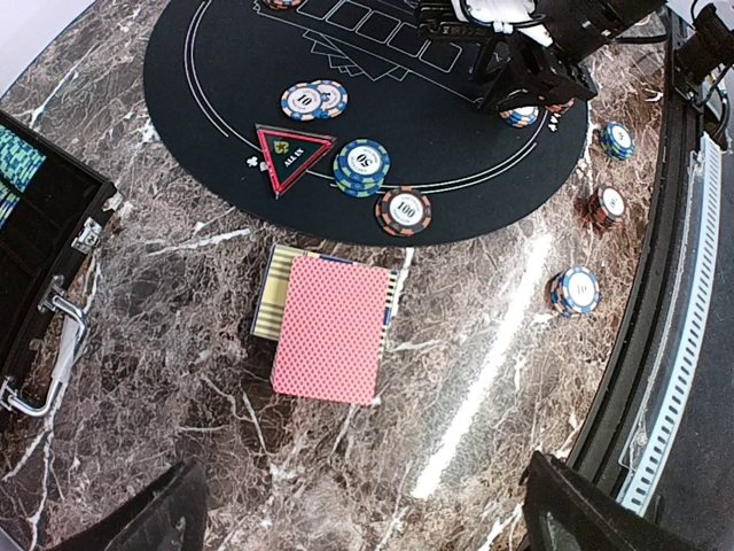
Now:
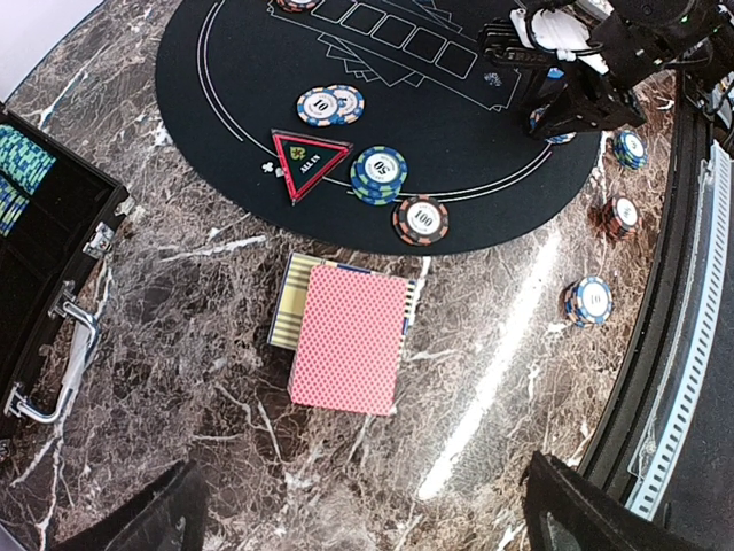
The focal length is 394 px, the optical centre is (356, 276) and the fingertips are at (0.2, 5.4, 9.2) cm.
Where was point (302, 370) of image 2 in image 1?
[284, 360]
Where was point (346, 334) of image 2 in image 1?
[328, 324]
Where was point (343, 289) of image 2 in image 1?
[324, 280]
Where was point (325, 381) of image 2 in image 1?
[306, 371]
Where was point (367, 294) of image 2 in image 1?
[348, 284]
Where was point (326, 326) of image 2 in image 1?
[307, 316]
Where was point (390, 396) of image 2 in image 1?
[372, 386]
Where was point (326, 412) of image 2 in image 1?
[310, 403]
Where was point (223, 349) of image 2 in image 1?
[208, 341]
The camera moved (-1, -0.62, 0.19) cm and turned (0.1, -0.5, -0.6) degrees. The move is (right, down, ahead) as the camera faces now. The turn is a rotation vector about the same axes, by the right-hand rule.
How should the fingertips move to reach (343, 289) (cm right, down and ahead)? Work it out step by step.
Match in image 1: (324, 280)
Lens distortion: small
With the camera's turn undone = (324, 280) rotated by (-0.1, 0.5, 0.6) degrees = (327, 280)
Disparity in x = 327 - 343 = -16 px
Pixels from centre = 327 - 356 = -29 px
Depth = (focal length * move right - pixels from centre * move ahead) / disparity = (394 * (-1) - (-29) * 0.19) / (-16) = (-394 - (-5.51)) / (-16) = -388.49 / (-16) = 24.3 cm
Right of the camera = (x - centre x) * depth / focal length = (343 - 356) * 24.3 / 394 = -0.8 cm
Down from the camera = (y - centre y) * depth / focal length = (289 - 276) * 24.3 / 394 = 0.8 cm
Offset = (right, down, depth) - fingertips = (-0.8, 0.8, 24.3) - (0.2, 5.4, 9.2) = (-1.0, -4.6, 15.1) cm
Would closing now pinch that exact spot? no
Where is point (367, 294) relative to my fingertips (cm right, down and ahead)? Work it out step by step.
Match in image 1: (348, 284)
Lens distortion: small
With the camera's turn undone = (348, 284) rotated by (-0.1, 0.5, 0.6) degrees = (351, 285)
Disparity in x = 351 - 367 = -16 px
Pixels from centre = 351 - 356 = -5 px
Depth = (focal length * move right - pixels from centre * move ahead) / disparity = (394 * (-1) - (-5) * 0.19) / (-16) = (-394 - (-0.95)) / (-16) = -393.05 / (-16) = 24.6 cm
Right of the camera = (x - centre x) * depth / focal length = (367 - 356) * 24.6 / 394 = 0.7 cm
Down from the camera = (y - centre y) * depth / focal length = (294 - 276) * 24.6 / 394 = 1.1 cm
Offset = (right, down, depth) - fingertips = (0.7, 1.1, 24.6) - (0.2, 5.4, 9.2) = (0.5, -4.3, 15.4) cm
Would closing now pinch that exact spot? no
